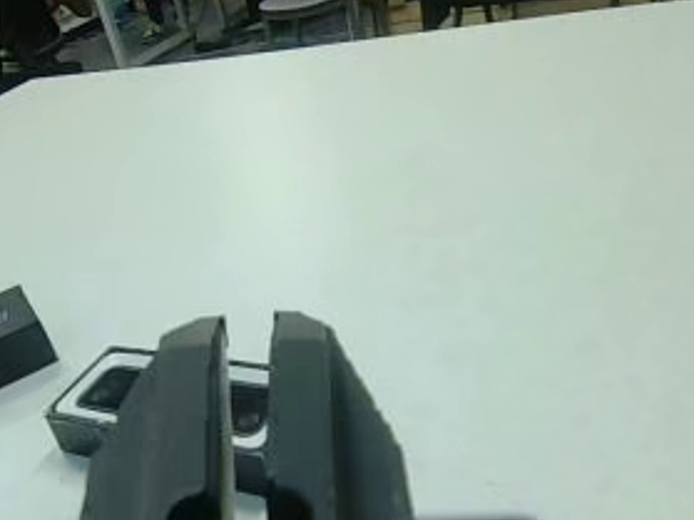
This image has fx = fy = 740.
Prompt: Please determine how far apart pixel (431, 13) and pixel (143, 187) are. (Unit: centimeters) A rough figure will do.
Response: 237 centimetres

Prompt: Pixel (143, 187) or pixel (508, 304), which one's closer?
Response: Pixel (508, 304)

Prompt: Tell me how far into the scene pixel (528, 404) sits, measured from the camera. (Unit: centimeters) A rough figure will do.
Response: 28 centimetres

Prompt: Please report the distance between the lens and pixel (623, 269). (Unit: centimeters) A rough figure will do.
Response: 34 centimetres

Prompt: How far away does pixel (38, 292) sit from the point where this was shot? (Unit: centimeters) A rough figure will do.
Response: 44 centimetres

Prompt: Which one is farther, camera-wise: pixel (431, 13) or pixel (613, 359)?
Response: Pixel (431, 13)

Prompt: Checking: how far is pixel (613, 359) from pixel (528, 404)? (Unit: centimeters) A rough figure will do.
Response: 4 centimetres

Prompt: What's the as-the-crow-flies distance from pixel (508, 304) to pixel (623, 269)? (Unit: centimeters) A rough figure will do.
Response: 5 centimetres

